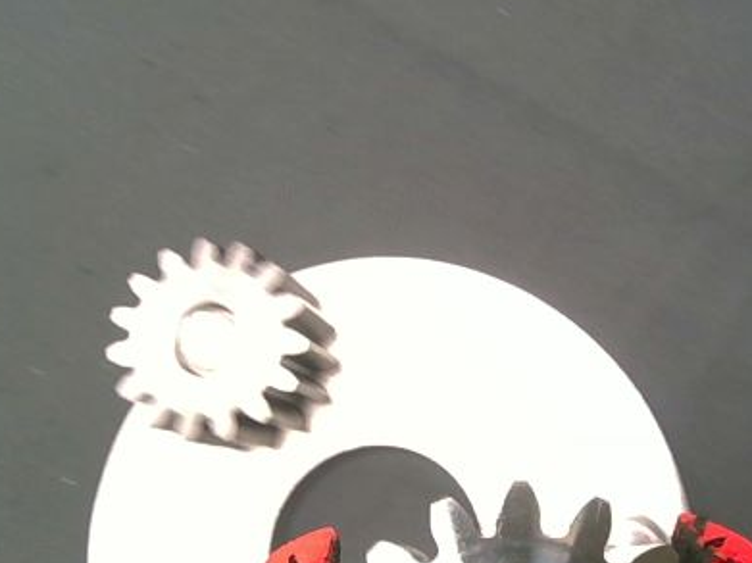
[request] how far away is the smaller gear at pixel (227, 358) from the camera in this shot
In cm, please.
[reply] 15.6
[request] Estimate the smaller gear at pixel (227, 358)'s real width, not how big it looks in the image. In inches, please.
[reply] 1.9
